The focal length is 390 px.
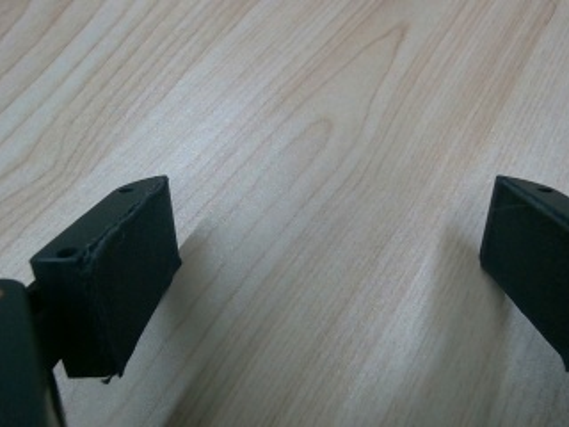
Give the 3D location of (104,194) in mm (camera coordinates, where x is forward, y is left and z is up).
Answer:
(112, 51, 5)

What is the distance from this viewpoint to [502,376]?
89 mm

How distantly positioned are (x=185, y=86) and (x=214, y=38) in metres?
0.022

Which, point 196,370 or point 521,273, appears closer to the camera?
point 521,273

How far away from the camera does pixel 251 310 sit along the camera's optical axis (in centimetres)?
9.8

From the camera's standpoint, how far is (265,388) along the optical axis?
3.56 inches

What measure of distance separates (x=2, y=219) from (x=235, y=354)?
0.247 feet

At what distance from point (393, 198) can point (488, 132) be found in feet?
0.127

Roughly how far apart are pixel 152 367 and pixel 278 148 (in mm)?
67

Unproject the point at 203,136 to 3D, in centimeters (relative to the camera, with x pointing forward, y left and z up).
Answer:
(11.8, 2.4, 2.4)

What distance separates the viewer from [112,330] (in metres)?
0.059

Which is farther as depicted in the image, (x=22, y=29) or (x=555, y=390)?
(x=22, y=29)

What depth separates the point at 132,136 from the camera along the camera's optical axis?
0.390ft

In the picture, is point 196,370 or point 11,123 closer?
point 196,370

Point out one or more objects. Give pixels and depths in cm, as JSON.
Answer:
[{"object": "bare light wooden table", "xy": [303, 114], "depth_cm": 12.0}]

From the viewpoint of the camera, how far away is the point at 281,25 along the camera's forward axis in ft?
0.443

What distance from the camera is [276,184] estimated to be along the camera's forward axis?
0.111m

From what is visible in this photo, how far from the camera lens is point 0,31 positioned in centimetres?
13.7
